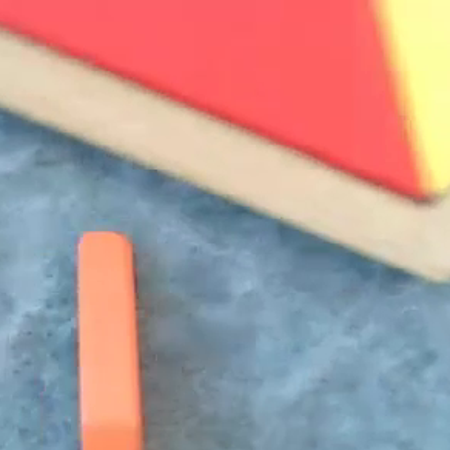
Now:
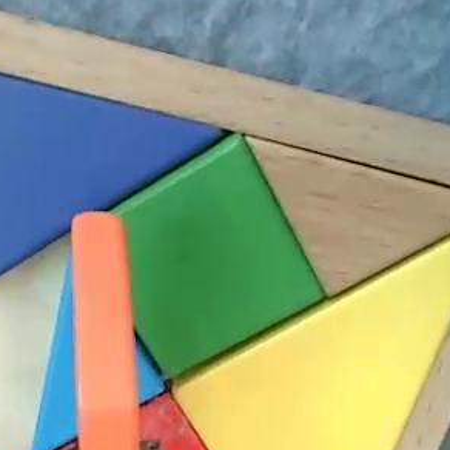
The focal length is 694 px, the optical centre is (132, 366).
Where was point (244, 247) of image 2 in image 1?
out of view
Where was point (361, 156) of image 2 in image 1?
out of view
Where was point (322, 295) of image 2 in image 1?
out of view
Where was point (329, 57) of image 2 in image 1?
out of view
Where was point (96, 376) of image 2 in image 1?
moved
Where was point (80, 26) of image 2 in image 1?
out of view
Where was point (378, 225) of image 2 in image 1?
out of view
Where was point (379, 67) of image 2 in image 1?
out of view
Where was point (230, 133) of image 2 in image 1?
out of view
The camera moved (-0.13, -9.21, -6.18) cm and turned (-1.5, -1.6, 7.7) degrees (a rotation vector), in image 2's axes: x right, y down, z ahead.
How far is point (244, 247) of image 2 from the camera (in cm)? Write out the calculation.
Same point in image 1: out of view, so can't triangulate
Depth ~ 13.1 cm
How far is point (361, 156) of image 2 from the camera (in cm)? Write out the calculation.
Same point in image 1: out of view, so can't triangulate
Depth ~ 12.6 cm
